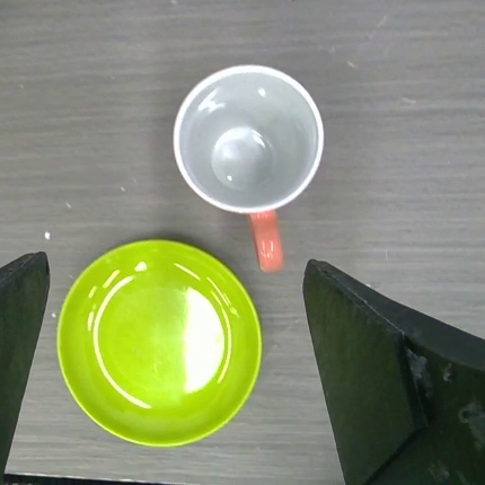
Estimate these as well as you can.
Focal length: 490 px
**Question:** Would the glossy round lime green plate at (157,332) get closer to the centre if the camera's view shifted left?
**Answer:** yes

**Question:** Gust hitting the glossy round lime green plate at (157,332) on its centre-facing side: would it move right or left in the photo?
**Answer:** left

